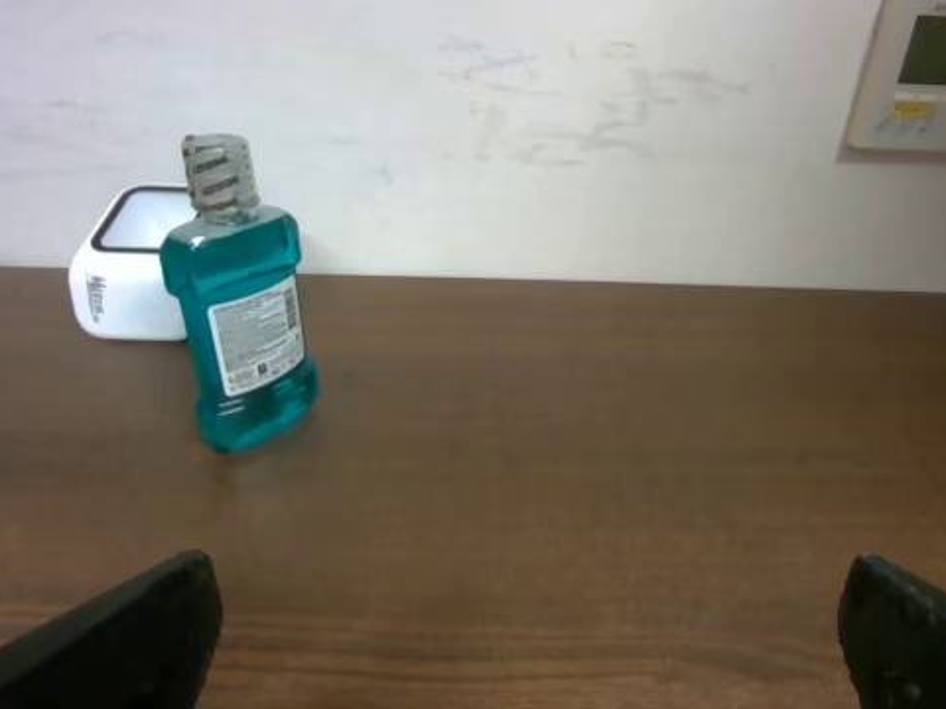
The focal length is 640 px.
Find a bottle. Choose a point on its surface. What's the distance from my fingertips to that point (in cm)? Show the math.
Where the fingertips would meet: pixel (525, 586), depth ≈ 9.5 cm
Bottle: pixel (231, 253), depth ≈ 33.4 cm
Ahead = object depth − fingertip depth = 33.4 − 9.5 = 23.9 cm
Right of the fingertips ≈ -15.4 cm
Down from the fingertips ≈ -8.7 cm
Distance = √(ahead² + right² + down²) = √(23.9² + (-15.4)² + (-8.7)²) = 29.7 cm
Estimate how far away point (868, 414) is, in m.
0.46
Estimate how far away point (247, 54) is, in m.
0.53
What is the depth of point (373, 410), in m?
0.43
